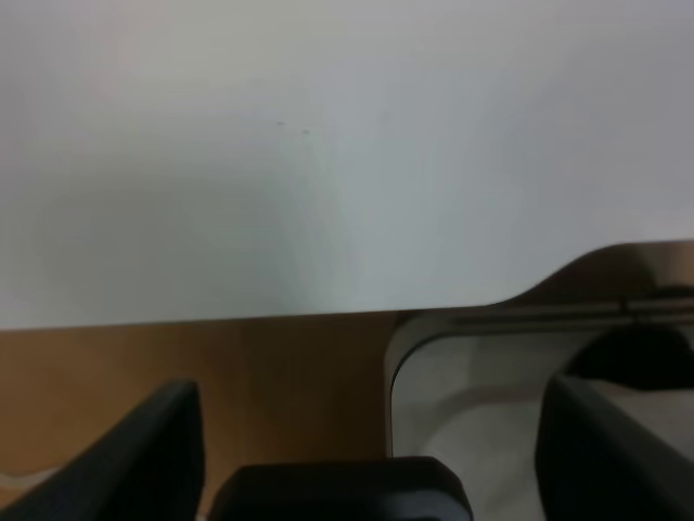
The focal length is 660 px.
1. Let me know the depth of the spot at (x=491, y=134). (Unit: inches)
9.9
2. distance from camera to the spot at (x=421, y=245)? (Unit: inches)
10.0
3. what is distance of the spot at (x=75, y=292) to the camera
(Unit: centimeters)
25.7
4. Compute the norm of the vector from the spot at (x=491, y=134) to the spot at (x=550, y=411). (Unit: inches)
6.1
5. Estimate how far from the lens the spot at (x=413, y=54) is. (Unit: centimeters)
24.9
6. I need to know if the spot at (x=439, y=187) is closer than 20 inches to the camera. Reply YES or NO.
YES
